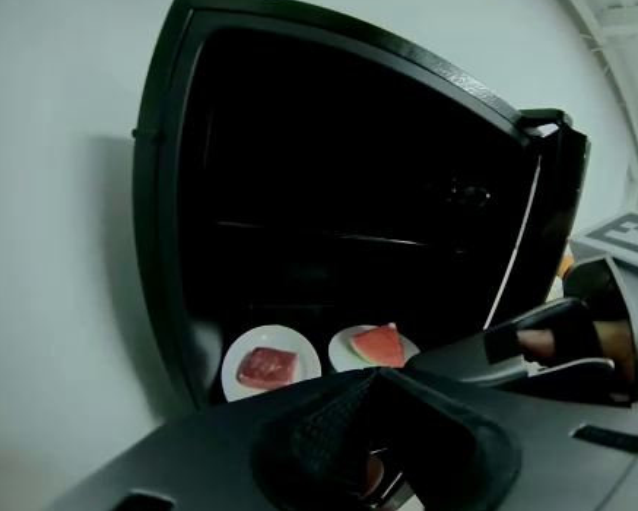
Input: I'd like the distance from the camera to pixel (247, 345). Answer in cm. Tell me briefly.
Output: I'd estimate 30.6 cm.
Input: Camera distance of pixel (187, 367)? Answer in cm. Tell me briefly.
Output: It's roughly 18.5 cm from the lens.
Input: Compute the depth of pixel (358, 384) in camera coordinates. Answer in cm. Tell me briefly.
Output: Approximately 8.6 cm.
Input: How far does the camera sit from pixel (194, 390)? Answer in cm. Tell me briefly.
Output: 19.5 cm from the camera.
